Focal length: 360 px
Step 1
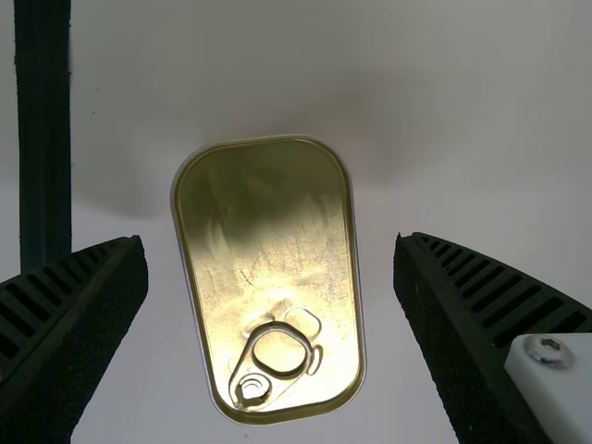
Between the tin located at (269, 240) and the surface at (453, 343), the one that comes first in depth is the surface at (453, 343).
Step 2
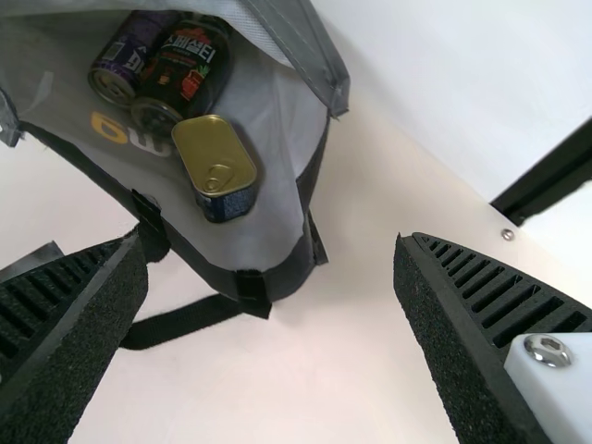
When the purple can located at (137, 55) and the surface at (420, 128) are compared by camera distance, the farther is the surface at (420, 128).
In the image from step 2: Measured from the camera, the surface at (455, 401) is 74 mm away.
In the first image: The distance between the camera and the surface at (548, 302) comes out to 76 mm.
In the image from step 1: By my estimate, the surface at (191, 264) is 114 mm from the camera.
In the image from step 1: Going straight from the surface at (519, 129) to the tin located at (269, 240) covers 137 mm.
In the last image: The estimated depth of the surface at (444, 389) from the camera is 80 mm.
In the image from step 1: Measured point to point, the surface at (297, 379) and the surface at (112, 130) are 119 mm apart.
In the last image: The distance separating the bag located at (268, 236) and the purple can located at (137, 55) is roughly 230 mm.
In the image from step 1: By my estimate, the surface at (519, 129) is 171 mm from the camera.
